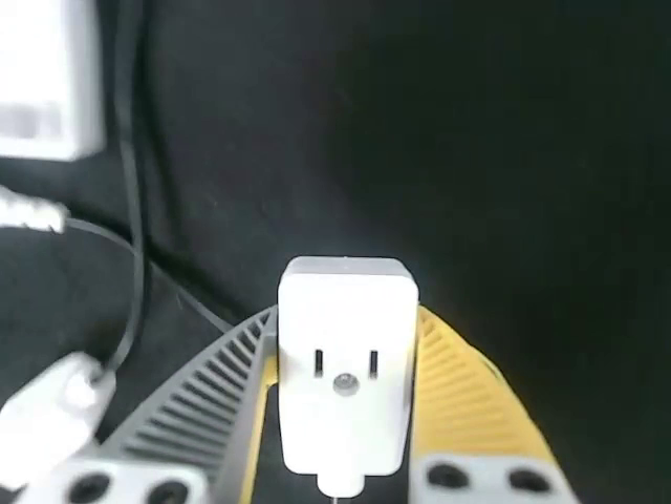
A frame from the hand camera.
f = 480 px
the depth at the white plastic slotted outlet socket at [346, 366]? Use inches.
~5 in
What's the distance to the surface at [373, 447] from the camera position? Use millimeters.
~121 mm
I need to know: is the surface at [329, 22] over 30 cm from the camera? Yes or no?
no
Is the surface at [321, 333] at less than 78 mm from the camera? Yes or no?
no
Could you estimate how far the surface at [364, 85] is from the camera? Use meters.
~0.14 m
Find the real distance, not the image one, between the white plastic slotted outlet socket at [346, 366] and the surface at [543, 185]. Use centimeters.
~9 cm
